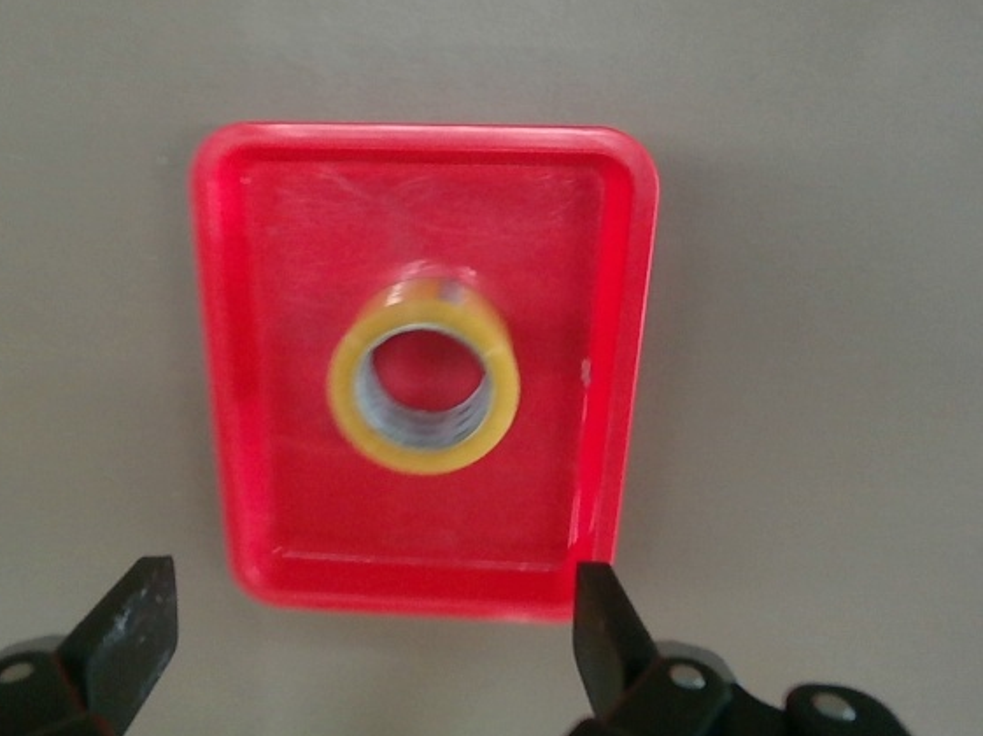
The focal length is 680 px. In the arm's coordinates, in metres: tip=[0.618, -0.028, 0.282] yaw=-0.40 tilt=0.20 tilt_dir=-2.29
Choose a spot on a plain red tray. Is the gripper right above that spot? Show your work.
Plain red tray: at (319, 214)
Where the gripper would land: (429, 312)
Offset right in the picture: about -0.069 m
Offset up in the picture: about 0.050 m
Picture right, in the arm's axes = (cos(yaw), sin(yaw)) = (cos(-0.40), sin(-0.40)) = (0.921, -0.389)
Picture up, in the arm's axes = (-sin(yaw), cos(yaw)) = (0.389, 0.921)
Move = offset right * picture right + offset up * picture up = -0.069 * (0.921, -0.389) + 0.050 * (0.389, 0.921) = (-0.044, 0.073) m
Goal = tip + move = (0.618, -0.028) + (-0.044, 0.073) = (0.574, 0.045) m
Length of the move = sqrt((-0.044)^2 + 0.073^2) = 0.085 m
Lined up (within 0.02 m)? 0.085 >= 0.02, so no
